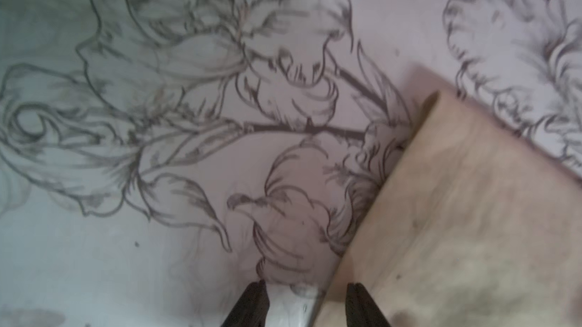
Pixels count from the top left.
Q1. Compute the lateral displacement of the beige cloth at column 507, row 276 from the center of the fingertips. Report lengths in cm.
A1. Right by 8.7 cm.

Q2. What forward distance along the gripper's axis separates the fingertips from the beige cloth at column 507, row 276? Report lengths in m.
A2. Approximately 0.009 m.

